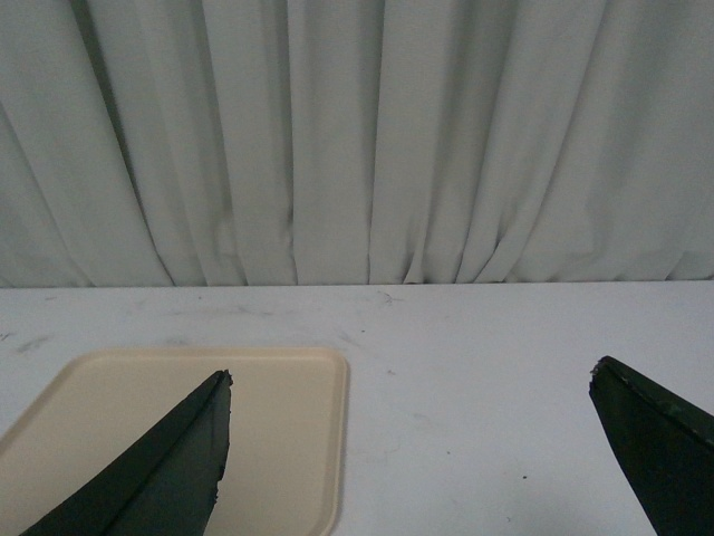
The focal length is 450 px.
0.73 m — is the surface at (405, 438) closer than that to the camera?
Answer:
Yes
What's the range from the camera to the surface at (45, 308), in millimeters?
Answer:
About 598 mm.
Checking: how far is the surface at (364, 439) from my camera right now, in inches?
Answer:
Roughly 15.7 in from the viewpoint.
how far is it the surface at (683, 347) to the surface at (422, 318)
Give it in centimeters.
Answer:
Roughly 29.7 cm.
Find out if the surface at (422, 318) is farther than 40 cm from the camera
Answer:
Yes
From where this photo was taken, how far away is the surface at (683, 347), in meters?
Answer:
0.501 m.
